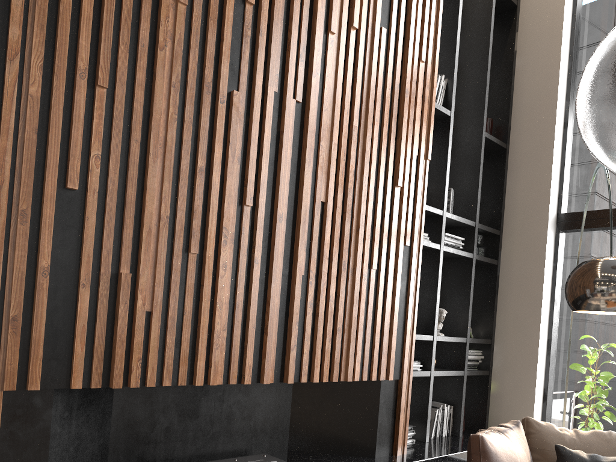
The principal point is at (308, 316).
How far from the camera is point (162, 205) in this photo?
2.46 m

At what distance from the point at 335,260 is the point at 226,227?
0.81m

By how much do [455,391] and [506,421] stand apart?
23.8 inches

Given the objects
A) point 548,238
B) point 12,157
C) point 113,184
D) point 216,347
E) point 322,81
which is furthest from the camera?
point 548,238

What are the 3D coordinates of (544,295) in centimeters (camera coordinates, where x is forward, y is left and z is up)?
(467, -209, 19)

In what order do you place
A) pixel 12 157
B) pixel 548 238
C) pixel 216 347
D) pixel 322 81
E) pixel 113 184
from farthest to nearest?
1. pixel 548 238
2. pixel 322 81
3. pixel 216 347
4. pixel 113 184
5. pixel 12 157

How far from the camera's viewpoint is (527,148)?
4842 millimetres

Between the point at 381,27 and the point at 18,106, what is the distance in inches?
94.0

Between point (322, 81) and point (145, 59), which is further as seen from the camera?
point (322, 81)

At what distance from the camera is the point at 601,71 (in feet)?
2.27

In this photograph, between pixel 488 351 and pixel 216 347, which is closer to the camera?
pixel 216 347

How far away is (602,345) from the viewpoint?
14.8 feet

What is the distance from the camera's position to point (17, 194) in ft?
6.78

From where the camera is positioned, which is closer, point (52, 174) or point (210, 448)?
point (52, 174)

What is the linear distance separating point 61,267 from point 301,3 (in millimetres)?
2025

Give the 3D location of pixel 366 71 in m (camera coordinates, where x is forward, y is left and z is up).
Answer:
(3.37, -0.38, 1.57)

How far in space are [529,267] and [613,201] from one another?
0.86 meters

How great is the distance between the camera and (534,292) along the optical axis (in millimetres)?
4707

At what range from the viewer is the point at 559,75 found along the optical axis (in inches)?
184

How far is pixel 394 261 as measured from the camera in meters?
3.65

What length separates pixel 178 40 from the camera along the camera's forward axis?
2.48 meters

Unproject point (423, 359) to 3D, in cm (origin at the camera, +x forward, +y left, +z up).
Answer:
(435, -95, -35)

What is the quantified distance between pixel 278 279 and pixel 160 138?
0.95 metres
